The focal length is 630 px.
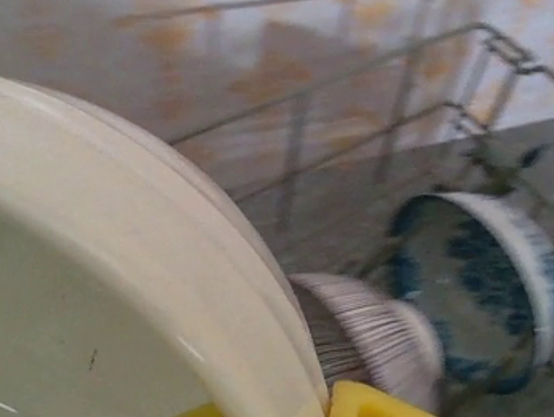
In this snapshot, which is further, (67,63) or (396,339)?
(67,63)

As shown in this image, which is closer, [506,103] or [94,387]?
[94,387]

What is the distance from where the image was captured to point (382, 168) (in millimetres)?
536

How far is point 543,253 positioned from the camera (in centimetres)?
30.1

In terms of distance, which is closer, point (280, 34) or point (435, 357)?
point (435, 357)

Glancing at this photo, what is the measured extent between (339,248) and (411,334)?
0.20 m

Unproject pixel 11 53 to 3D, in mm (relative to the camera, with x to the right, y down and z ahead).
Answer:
(-151, -89, 361)

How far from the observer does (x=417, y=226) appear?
37.4 centimetres

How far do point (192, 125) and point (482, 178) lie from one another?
0.26 meters

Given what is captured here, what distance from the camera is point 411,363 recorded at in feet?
0.88

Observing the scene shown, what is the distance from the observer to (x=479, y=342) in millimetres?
368

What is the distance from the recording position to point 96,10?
359mm

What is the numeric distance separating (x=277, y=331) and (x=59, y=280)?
2.39 inches

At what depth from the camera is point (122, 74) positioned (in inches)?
15.66

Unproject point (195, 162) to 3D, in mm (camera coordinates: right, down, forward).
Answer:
(-61, -35, 476)

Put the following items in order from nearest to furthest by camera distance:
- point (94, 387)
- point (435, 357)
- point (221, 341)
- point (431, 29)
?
point (221, 341) < point (94, 387) < point (435, 357) < point (431, 29)

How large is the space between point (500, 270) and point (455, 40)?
7.94 inches

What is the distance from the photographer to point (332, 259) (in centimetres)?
46.9

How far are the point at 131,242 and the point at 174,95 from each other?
1.225 feet

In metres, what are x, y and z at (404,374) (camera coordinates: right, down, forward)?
(0.053, 0.069, 0.260)

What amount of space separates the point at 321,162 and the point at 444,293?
0.18 meters

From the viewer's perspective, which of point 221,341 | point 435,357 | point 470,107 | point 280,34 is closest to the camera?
point 221,341

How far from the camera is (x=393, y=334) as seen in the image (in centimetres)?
26.7
